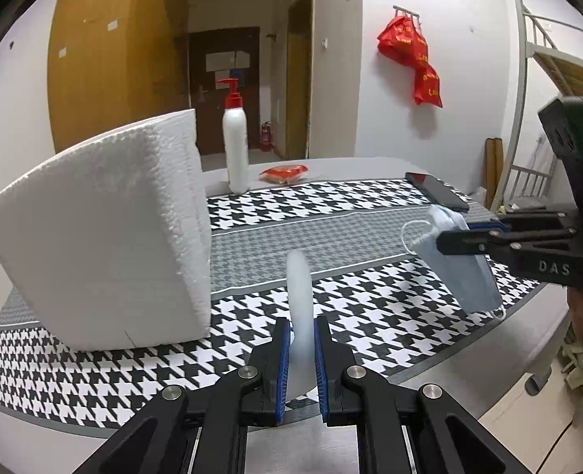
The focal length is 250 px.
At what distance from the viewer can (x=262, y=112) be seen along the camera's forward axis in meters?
3.515

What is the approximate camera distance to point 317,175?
0.502m

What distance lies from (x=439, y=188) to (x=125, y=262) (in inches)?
20.94

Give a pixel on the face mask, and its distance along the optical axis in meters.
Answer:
[466,265], 0.163 meters

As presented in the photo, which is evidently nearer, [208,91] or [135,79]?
[135,79]

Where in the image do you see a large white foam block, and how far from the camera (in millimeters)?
(105, 237), 118 millimeters

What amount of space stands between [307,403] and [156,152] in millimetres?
177

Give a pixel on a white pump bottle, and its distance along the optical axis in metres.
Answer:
(236, 148), 0.382 metres

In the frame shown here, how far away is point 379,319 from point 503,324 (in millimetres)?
148

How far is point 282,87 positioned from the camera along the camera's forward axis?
8.724 feet

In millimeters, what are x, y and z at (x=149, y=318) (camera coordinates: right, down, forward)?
(-108, 59, 159)

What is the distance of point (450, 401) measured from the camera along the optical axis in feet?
0.177

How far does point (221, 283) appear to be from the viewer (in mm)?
242

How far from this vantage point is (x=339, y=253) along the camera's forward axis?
0.928 ft

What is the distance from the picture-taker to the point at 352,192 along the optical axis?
0.428 m

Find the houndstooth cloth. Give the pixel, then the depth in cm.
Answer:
[359,334], 18.9 cm

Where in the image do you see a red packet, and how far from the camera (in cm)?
[285,173], 45.0 cm

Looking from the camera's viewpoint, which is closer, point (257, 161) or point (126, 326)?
point (126, 326)

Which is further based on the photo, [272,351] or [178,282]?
[178,282]

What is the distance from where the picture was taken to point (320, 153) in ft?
6.377

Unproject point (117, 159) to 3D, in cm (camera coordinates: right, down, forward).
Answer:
(-8.9, -4.2, 10.0)

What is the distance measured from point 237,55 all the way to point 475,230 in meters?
3.981

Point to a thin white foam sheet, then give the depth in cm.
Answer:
[299, 298], 13.0 cm
